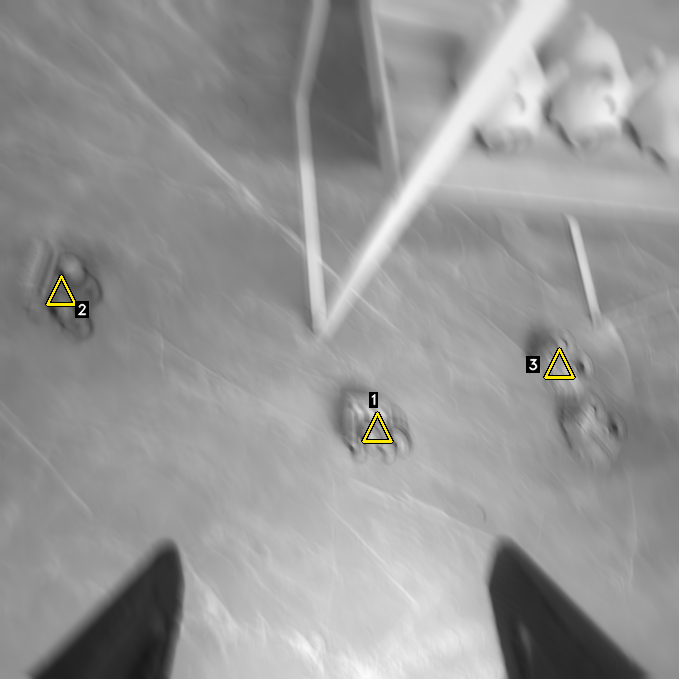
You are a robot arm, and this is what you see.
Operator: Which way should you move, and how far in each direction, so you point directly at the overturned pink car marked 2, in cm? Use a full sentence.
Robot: In the plane normal to the approach direction, the tool must move to align with the overturned pink car marked 2 by 16.0 centimetres left and 1.0 centimetres up.
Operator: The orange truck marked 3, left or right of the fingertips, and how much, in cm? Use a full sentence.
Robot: Taken left-right from the claw, the orange truck marked 3 is located 18.8 centimetres right.
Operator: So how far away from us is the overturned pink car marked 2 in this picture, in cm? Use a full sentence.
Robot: The distance between the lens and the overturned pink car marked 2 is 23.0 centimetres.
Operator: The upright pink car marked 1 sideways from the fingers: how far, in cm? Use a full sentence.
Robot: The side offset from the fingertips to the upright pink car marked 1 works out to 2.8 centimetres right.
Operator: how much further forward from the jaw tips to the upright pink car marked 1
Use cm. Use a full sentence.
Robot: The gripper's remaining advance to be level with the upright pink car marked 1 is 15.2 centimetres.
